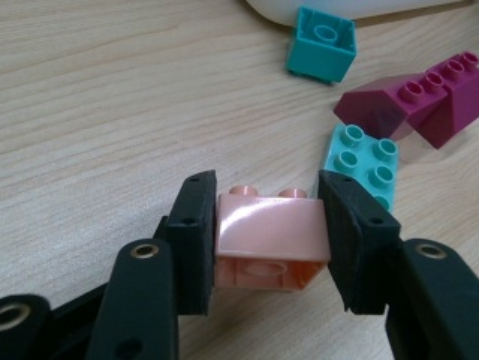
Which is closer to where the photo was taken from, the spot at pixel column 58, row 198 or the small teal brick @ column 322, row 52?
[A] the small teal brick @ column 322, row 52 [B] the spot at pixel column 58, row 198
[B]
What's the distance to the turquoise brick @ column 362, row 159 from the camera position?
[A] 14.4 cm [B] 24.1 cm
[A]
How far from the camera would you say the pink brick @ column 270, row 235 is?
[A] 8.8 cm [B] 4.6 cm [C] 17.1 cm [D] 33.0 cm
[A]
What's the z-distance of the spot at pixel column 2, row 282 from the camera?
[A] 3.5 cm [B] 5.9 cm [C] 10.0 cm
[C]
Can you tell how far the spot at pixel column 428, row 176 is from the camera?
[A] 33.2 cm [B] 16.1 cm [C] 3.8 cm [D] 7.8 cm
[B]
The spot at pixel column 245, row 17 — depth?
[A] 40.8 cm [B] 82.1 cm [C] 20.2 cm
[C]
